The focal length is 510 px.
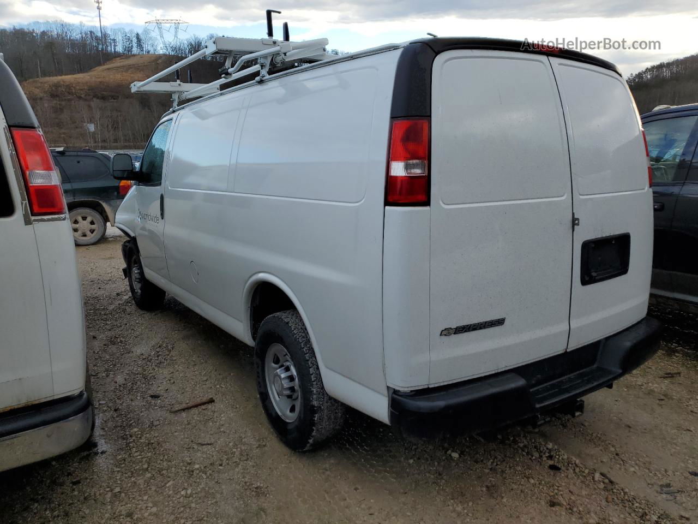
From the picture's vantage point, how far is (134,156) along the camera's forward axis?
59.6 ft

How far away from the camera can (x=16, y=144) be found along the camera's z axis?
6.49ft

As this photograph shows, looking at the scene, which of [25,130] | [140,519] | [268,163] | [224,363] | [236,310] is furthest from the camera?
[224,363]

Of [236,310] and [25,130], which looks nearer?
[25,130]

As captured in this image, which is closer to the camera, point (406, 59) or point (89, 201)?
point (406, 59)

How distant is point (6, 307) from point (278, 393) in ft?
4.95

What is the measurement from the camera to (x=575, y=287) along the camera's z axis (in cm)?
248

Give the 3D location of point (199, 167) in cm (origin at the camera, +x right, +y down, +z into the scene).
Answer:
(-109, -69, 374)

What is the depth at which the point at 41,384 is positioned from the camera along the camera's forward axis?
2.03 m

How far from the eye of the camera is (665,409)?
10.9 ft

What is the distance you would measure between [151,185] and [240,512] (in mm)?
3180

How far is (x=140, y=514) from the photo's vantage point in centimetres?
245

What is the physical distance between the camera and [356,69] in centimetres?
234

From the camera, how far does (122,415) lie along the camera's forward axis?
342 cm

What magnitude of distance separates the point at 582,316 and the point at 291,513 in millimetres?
1713

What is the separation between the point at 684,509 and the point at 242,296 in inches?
101

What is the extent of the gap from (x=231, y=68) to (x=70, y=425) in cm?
270

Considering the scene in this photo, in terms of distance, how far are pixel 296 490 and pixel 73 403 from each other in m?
1.16

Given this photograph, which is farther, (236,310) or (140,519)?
(236,310)

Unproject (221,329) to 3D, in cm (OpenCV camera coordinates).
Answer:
(-126, 67, 509)

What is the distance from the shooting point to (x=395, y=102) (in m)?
2.06

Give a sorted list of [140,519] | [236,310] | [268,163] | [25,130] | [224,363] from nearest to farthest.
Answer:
[25,130] < [140,519] < [268,163] < [236,310] < [224,363]

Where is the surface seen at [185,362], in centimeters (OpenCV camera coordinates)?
(-137, 84, 428)
